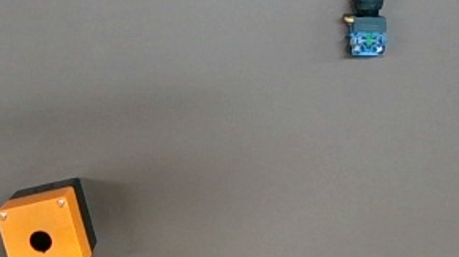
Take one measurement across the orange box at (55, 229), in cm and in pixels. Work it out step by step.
Real size ≈ 8.6 cm
Endpoints: (3, 242), (90, 221)
Size in pixels = √((90 − 3)² + (242 − 221)²) = 89 px
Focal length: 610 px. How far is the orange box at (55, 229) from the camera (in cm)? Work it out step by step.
Distance from the camera = focal length × real size / size in pixels = 610 × 8.6 / 89 = 58.9 cm
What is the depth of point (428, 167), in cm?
64.7
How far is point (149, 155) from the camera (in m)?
0.64
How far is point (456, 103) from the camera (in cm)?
63.7
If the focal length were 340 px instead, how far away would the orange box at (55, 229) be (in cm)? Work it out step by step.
Distance from the camera = focal length × real size / size in pixels = 340 × 8.6 / 89 = 32.9 cm
